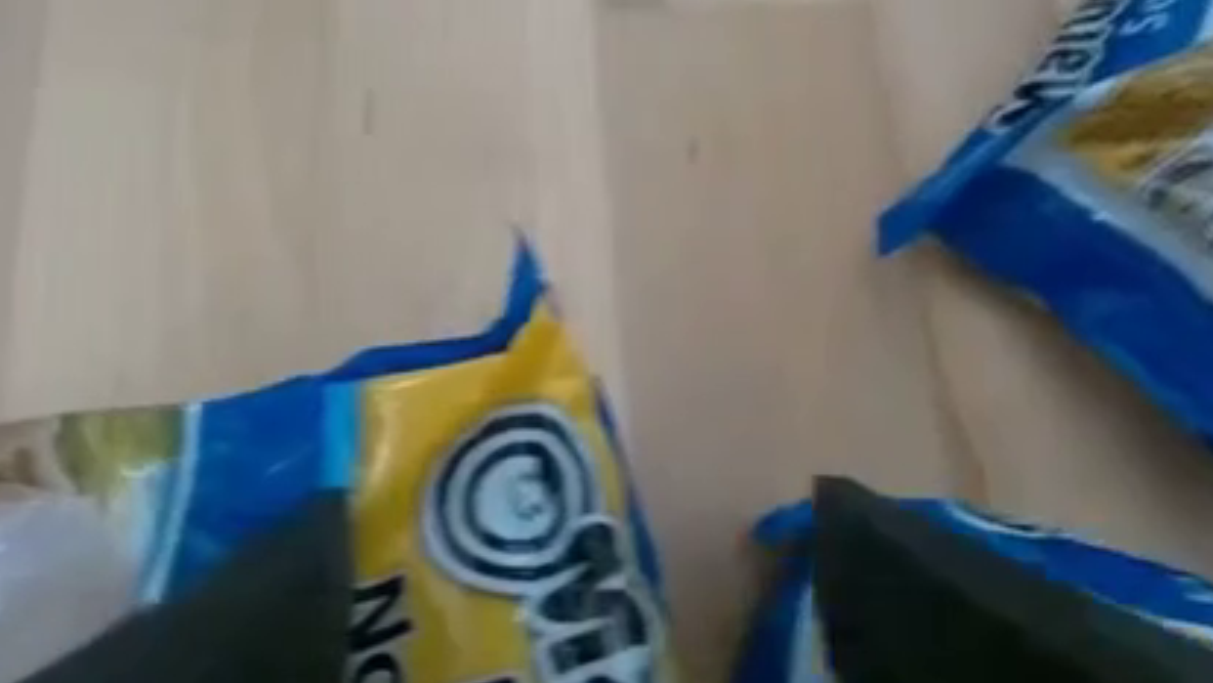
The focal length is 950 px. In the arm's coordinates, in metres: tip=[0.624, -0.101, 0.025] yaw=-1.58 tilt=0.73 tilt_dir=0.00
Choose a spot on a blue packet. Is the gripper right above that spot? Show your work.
Blue packet: at (1182, 189)
Spot straight below the gripper: (573, 545)
Error right in the picture: about 0.082 m
Error up in the picture: about 0.047 m
Picture right, in the arm's axes = (cos(yaw), sin(yaw)) = (cos(-1.58), sin(-1.58)) = (-0.009, -1.000)
Picture up, in the arm's axes = (-sin(yaw), cos(yaw)) = (1.000, -0.009)
Move = error right * picture right + error up * picture up = 0.082 * (-0.009, -1.000) + 0.047 * (1.000, -0.009) = (0.046, -0.082) m
Target = tip + move = (0.624, -0.101) + (0.046, -0.082) = (0.670, -0.183) m
Distance to move = sqrt(0.046^2 + (-0.082)^2) = 0.094 m
Lined up (within 0.02 m)? 0.094 >= 0.02, so no
